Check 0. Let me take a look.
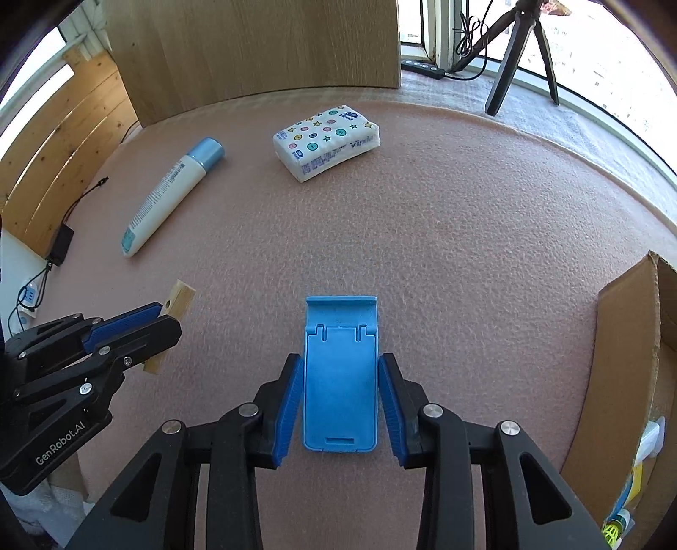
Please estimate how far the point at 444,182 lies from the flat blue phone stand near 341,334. 13.7 cm
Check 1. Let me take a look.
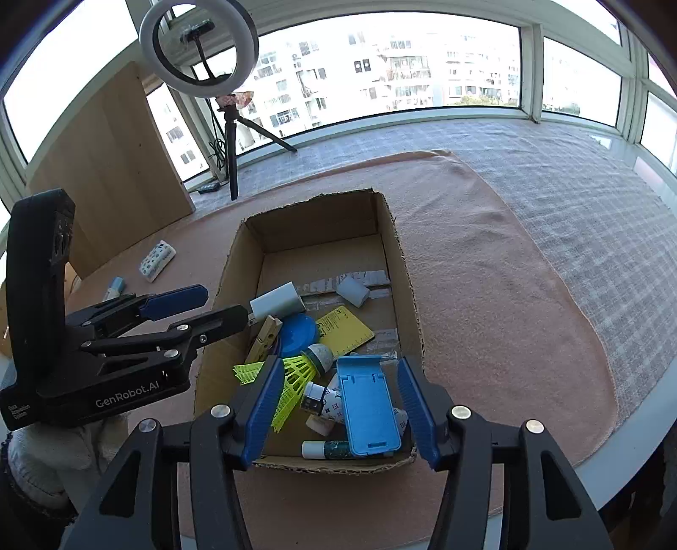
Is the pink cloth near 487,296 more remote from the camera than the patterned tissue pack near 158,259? no
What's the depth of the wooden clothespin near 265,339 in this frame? 23.6 cm
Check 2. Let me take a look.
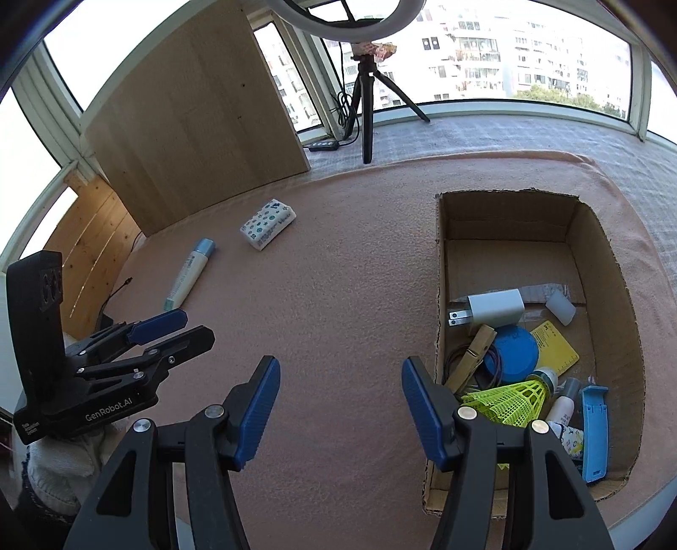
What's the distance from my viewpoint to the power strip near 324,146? 46.9 cm
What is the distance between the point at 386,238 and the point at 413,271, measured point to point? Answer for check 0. 2.8 cm
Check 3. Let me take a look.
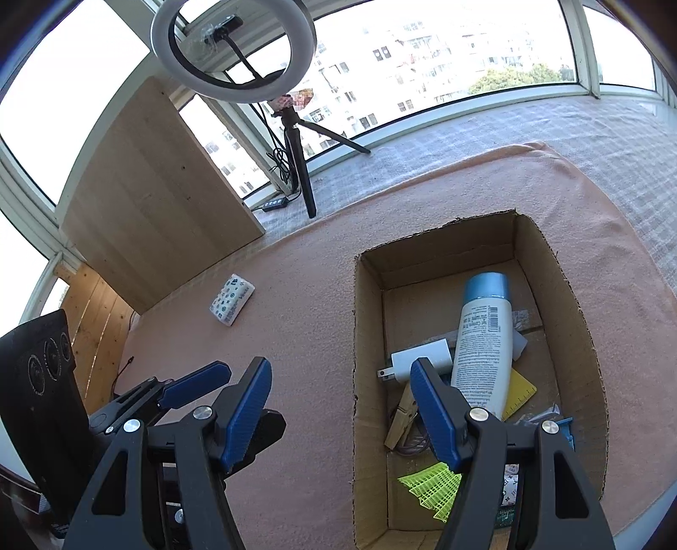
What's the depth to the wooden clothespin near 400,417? 18.7 cm
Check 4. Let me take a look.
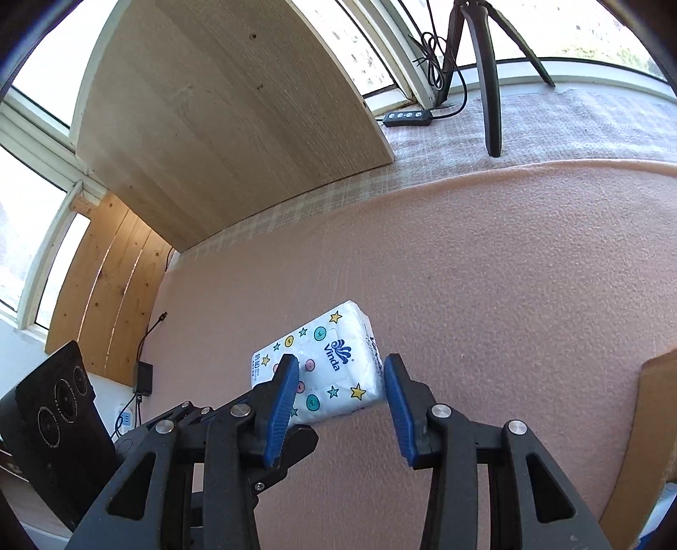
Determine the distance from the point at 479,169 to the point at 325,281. 18.4 cm
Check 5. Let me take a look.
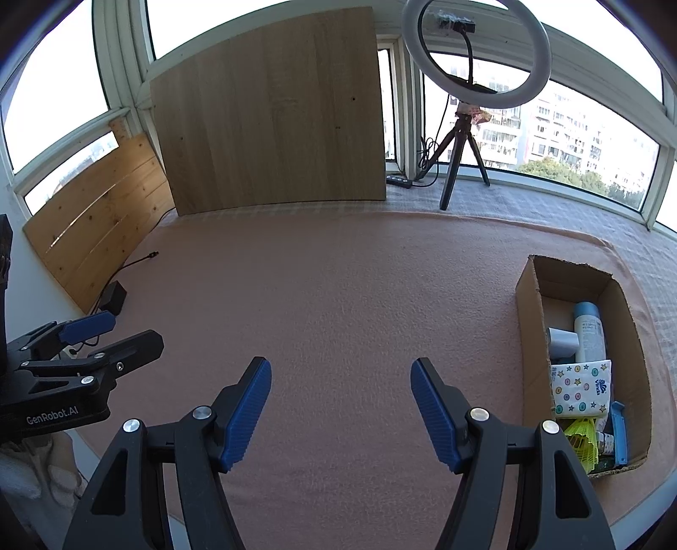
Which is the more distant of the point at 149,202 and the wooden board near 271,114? the point at 149,202
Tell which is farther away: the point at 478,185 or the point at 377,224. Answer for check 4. the point at 377,224
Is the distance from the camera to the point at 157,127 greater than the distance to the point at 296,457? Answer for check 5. yes
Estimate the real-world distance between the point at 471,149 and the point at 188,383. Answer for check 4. 47.1 cm
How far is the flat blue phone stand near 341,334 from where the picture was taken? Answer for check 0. 12.3 cm
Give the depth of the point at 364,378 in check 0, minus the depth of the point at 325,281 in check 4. -13.1 cm
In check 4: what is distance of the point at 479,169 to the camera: 19.8 cm
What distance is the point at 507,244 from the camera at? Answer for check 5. 36.6 cm
